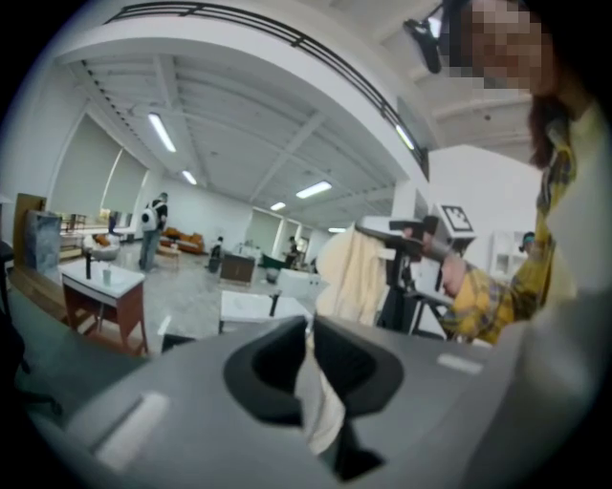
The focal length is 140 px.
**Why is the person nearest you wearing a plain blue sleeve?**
It isn't plain blue; it's yellow plaid.

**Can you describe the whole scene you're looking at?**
I'm looking through a wide-angle lens into a large, bright room with white walls, ceiling lights and a curved railing up above. A person in a yellow plaid top is close by on the right, next to some dark equipment and a hanging cream-coloured cloth. Further back there are small tables, other furniture and a few more people, and my dark gripper jaws are at the bottom with a pale piece of fabric between them.

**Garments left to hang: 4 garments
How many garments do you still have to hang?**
4 garments

**Which is the far one, point (258, 191) or the garment located at (352, 276)?**
point (258, 191)

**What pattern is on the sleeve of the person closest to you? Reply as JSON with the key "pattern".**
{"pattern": "plaid"}

